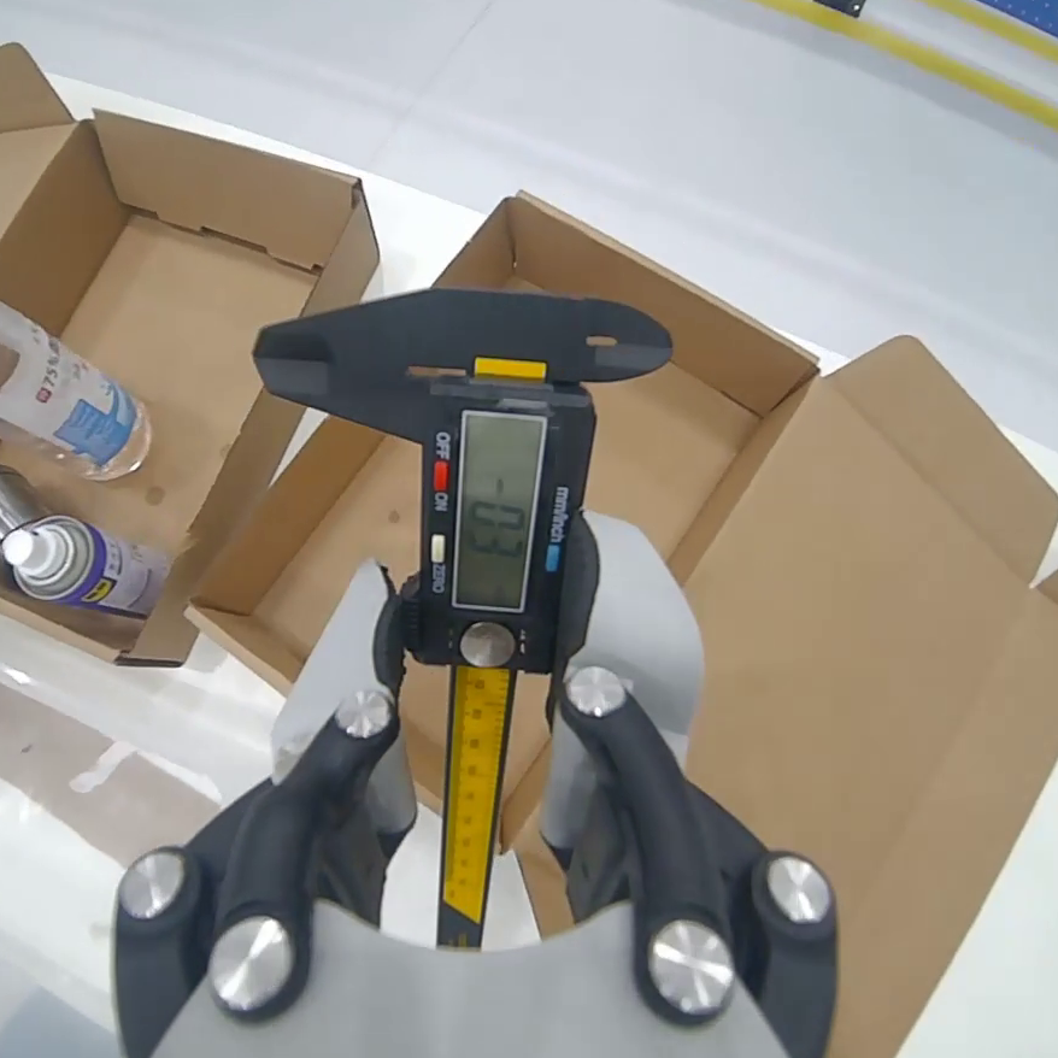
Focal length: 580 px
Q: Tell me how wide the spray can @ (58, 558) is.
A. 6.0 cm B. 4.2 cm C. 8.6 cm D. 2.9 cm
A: B.
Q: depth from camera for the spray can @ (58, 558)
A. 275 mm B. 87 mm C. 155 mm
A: A.
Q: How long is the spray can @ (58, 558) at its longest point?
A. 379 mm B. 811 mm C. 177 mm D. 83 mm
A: D.
